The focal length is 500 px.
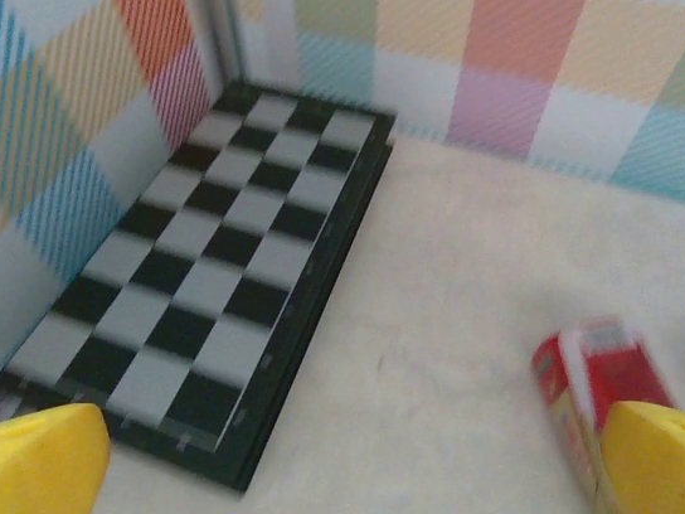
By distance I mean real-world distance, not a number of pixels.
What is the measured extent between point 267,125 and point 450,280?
0.226m

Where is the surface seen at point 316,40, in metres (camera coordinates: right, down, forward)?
(-0.027, -0.224, 0.507)

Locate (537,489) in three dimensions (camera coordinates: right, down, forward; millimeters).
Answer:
(127, 152, 323)

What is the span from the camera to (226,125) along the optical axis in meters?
0.474

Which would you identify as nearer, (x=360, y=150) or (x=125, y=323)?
(x=125, y=323)

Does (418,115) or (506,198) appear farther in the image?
(418,115)

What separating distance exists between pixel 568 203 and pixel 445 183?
0.389 feet

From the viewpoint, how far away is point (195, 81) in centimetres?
52.6

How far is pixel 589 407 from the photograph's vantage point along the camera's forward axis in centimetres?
29.6

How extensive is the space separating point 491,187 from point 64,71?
14.94 inches

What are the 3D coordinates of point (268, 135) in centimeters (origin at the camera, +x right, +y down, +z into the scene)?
(-7.0, -11.5, 46.7)

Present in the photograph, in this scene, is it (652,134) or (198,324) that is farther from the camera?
(652,134)

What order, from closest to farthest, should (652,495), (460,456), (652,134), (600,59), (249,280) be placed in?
1. (652,495)
2. (460,456)
3. (249,280)
4. (600,59)
5. (652,134)

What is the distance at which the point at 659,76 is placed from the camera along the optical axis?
41.1 cm

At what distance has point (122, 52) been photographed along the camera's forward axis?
41.7 cm

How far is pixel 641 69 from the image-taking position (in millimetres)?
413

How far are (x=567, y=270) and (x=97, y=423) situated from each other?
408 millimetres

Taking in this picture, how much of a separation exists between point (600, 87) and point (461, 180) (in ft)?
0.485

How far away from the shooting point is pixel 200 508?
320 mm

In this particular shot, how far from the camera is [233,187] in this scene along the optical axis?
1.404 ft

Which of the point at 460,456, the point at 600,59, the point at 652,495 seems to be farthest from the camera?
the point at 600,59

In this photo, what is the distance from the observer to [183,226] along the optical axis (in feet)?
1.320

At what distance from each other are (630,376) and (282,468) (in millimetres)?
228
